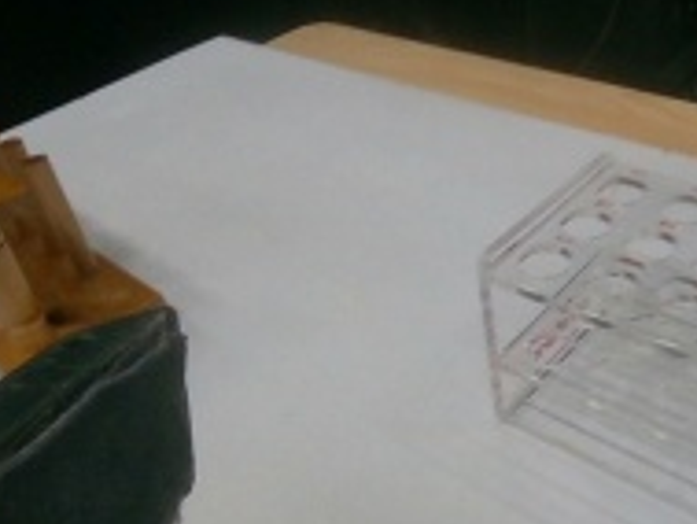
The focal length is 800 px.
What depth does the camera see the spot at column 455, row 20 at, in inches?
65.0 inches.
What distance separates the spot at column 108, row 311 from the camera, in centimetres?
36.9 centimetres.
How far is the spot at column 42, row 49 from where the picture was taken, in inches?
48.2 inches.
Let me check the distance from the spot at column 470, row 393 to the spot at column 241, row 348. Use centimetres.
10.5 centimetres.
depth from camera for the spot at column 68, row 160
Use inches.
21.2 inches.
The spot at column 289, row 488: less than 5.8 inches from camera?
No.
